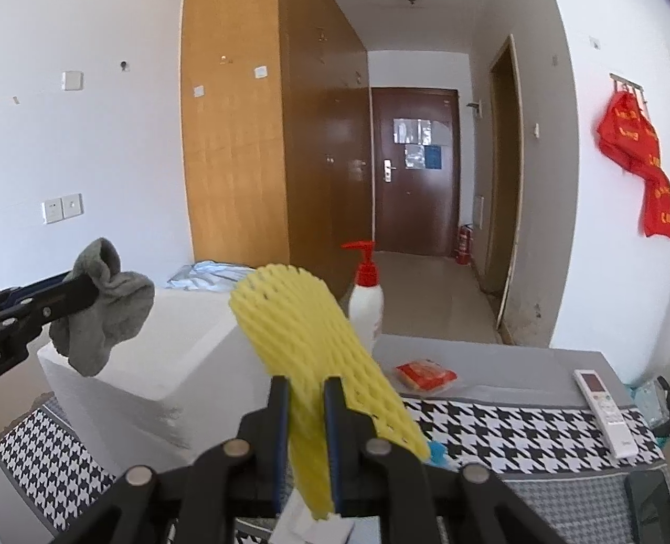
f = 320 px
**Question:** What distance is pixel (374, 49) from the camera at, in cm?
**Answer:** Roughly 314 cm.

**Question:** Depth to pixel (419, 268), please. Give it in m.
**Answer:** Roughly 3.35 m.

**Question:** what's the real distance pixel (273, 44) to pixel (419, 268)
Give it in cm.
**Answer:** Roughly 264 cm.

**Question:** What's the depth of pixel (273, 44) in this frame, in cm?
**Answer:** Roughly 121 cm.

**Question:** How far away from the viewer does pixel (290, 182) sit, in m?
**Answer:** Roughly 1.47 m.

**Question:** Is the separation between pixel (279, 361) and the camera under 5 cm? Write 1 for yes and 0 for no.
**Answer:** 0

